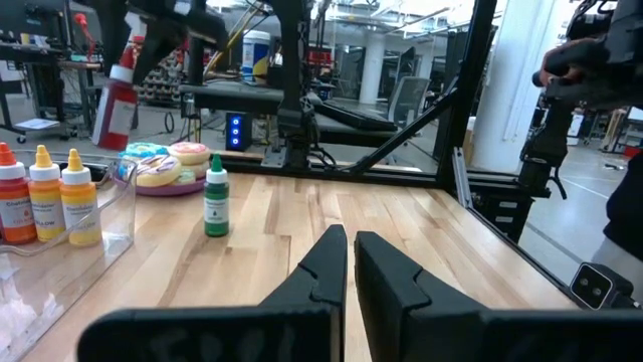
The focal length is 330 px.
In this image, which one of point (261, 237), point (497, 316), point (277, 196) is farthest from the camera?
point (277, 196)

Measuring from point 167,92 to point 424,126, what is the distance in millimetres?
4697

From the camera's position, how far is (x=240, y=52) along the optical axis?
4.276 feet

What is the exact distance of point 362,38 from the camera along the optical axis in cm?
451.1

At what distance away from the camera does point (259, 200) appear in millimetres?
614

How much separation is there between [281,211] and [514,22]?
12.872ft

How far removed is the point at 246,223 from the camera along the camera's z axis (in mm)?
526

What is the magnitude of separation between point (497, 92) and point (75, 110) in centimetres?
478.2

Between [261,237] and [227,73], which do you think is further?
[227,73]

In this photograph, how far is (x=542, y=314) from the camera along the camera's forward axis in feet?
0.12

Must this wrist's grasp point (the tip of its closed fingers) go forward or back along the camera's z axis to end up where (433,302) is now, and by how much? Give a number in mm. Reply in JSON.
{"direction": "back", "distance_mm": 49}

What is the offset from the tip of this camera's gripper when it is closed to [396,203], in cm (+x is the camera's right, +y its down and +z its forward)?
(14.1, 2.2, 57.2)

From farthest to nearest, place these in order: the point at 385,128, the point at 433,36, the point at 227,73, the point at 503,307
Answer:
the point at 433,36 > the point at 227,73 > the point at 385,128 > the point at 503,307

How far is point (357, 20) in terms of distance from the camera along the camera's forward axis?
4462 millimetres

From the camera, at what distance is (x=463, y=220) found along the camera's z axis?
631 mm

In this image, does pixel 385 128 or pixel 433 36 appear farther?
pixel 433 36

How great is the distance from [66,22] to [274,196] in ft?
12.69

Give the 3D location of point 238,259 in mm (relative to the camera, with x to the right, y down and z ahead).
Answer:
(-112, 99, 426)

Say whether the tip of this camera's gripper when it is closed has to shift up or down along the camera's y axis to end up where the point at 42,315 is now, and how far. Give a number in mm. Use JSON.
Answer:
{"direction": "down", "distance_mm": 100}

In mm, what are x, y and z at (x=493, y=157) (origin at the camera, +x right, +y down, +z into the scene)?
(2017, -317, 3851)

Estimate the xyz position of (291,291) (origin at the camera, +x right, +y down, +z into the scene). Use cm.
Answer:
(-0.6, 2.1, 6.4)

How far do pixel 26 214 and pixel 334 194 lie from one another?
48.3cm

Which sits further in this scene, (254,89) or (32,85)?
(32,85)

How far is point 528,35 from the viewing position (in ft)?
11.14

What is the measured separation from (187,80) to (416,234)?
88.7cm

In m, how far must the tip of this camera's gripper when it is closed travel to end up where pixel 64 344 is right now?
0.31

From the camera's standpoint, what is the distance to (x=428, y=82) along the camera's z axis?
11.400ft
